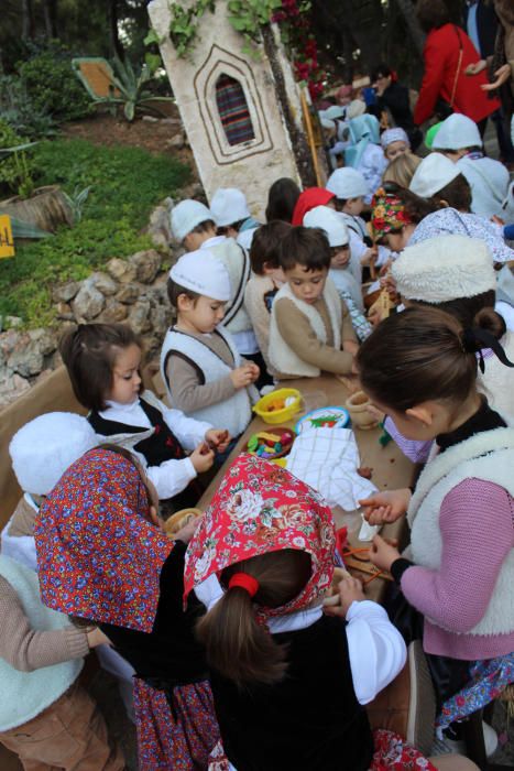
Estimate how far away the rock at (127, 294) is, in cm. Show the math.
Opposite edges: (136, 283), (121, 303)
Actual size: about 26.2 cm
Size in pixels = sqrt((136 - 121)^2 + (303 - 283)^2) = 25 px
Focal length: about 540 px
Depth = focal length * actual size / size in pixels = 540 * 26.2 / 25 = 565.9 cm
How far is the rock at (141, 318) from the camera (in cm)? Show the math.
Opposite edges: (141, 298), (140, 334)
Actual size: about 38.4 cm
Size in pixels = sqrt((141 - 140)^2 + (334 - 298)^2) = 36 px
Depth = focal length * actual size / size in pixels = 540 * 38.4 / 36 = 576.0 cm
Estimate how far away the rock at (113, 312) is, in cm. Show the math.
Opposite edges: (94, 320), (126, 320)
Actual size: about 32.9 cm
Size in pixels = 126 - 94 = 32 px
Depth = focal length * actual size / size in pixels = 540 * 32.9 / 32 = 555.2 cm
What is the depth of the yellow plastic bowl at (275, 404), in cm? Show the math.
Opposite edges: (254, 407), (303, 407)
Actual size: about 25.0 cm
Size in pixels = 303 - 254 = 49 px
Depth = focal length * actual size / size in pixels = 540 * 25.0 / 49 = 275.5 cm
